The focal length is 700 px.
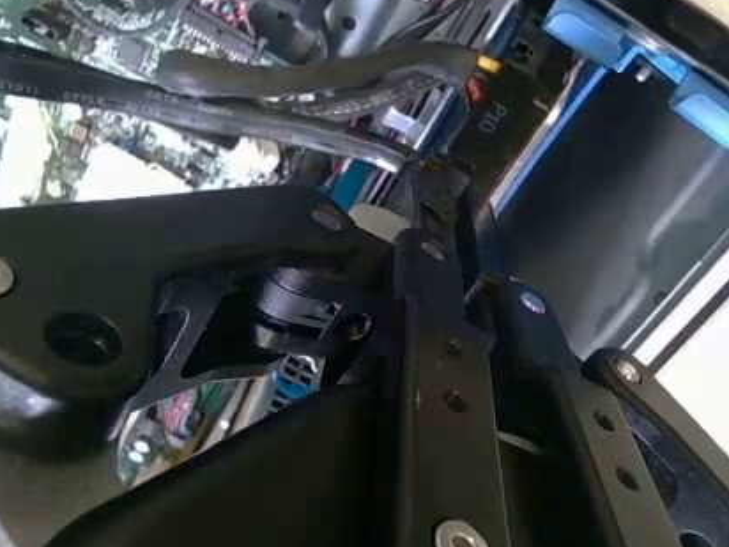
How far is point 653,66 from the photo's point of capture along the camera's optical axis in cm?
16.3

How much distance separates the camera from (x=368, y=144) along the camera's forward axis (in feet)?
0.502

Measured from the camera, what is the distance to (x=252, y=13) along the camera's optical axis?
0.275 metres

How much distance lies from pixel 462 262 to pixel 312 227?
0.124 ft

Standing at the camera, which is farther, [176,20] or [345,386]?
[176,20]

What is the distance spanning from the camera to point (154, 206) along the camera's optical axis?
93mm

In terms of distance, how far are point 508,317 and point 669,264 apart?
0.260 feet

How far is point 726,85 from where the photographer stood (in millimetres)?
139

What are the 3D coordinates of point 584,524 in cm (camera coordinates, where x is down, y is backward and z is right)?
(2.7, -7.5, 2.4)

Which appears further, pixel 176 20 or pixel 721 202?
pixel 176 20

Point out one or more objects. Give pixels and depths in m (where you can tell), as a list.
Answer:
- black cables (207, 85)
- blue fitting (710, 112): 0.137 m

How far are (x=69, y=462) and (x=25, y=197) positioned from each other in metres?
0.299

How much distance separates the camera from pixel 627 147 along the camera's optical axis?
22.4 cm

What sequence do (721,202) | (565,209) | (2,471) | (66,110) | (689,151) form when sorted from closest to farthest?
(2,471) < (721,202) < (689,151) < (565,209) < (66,110)

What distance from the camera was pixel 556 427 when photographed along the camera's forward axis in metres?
0.089

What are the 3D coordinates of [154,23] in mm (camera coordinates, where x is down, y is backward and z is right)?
(-101, -285, -85)

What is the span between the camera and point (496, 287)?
12.3 centimetres

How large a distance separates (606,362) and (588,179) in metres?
0.131
